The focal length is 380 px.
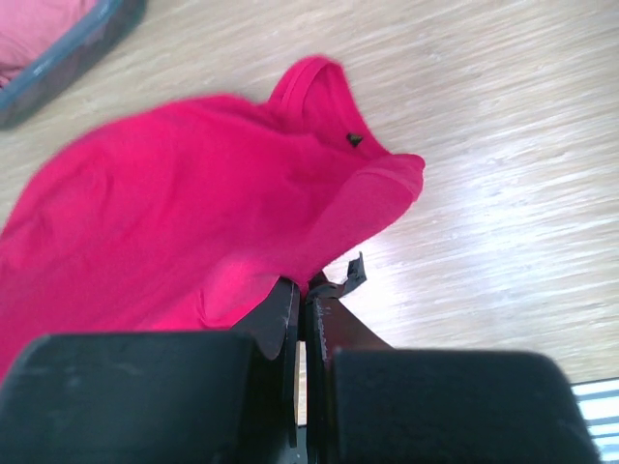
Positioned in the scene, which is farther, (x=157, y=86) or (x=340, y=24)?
(x=157, y=86)

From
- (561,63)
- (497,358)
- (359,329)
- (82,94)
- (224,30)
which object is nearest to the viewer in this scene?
(497,358)

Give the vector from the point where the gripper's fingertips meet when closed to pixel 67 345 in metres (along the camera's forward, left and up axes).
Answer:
(-0.115, 0.019, 0.008)

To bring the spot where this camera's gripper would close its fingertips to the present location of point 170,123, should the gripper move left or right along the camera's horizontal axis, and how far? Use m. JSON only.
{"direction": "left", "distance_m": 0.160}

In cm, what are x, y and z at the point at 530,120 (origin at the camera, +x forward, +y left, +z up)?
(38.5, -22.5, 11.4)

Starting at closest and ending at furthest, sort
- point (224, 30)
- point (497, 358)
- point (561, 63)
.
point (497, 358) < point (561, 63) < point (224, 30)

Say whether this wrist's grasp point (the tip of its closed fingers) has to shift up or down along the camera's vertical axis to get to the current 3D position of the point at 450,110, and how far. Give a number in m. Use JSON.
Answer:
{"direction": "up", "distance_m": 0.146}

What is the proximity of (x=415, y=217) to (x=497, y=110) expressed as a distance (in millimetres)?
138

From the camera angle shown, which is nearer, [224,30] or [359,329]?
[359,329]

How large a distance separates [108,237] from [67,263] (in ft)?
0.222

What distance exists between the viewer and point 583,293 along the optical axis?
0.395 metres

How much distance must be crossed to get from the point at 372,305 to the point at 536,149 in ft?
0.788

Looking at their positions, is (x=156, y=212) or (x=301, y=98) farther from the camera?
(x=156, y=212)

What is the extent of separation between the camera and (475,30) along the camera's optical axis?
1.260 ft

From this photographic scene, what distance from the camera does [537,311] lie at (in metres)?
0.406

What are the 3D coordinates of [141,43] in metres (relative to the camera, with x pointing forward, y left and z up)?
(0.453, 0.204, 0.228)

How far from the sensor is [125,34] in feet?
1.476

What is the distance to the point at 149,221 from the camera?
0.457 m

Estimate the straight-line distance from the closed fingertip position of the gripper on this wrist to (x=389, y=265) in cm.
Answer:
29.6

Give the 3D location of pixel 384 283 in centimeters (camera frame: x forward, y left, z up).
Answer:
(43.4, -8.4, -6.0)

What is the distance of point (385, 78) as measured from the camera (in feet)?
1.332

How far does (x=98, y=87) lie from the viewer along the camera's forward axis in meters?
0.470

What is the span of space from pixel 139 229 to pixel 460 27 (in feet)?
1.394

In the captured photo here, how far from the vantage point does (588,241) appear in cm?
38.8

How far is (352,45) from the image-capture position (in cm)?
40.8

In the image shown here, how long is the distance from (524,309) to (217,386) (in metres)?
0.451

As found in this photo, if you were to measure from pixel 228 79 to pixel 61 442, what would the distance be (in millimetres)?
458
